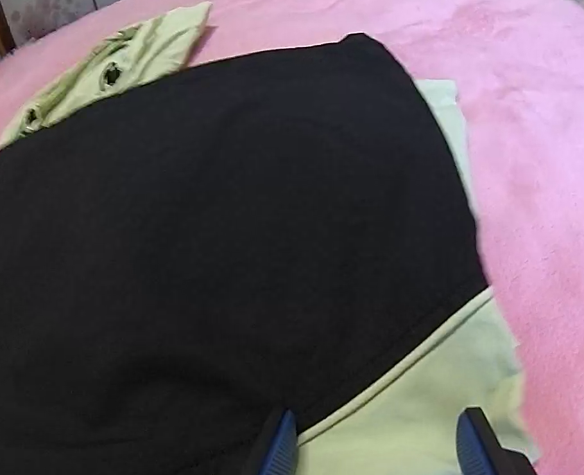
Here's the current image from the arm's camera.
Estimate the true distance between the spot at [486, 443] and the spot at [98, 355]. [centimeters] Number only.

13.4

Distance of the spot at [569, 72] from the lens in centimeters? Number only.

25.3

How far from the camera would you say the spot at [98, 355] is in centimeters? Number only.

13.2

How far is the spot at [328, 94] to the spot at [468, 251] in centimeters? Number only.

12.0

the depth at the spot at [232, 410] in centimeters? Number only.

11.8

Now determine: the spot at [468, 251] or the spot at [486, 443], which is farther from the camera?

spot at [468, 251]

Check: the spot at [328, 94] nearer than 40 cm to camera?

yes

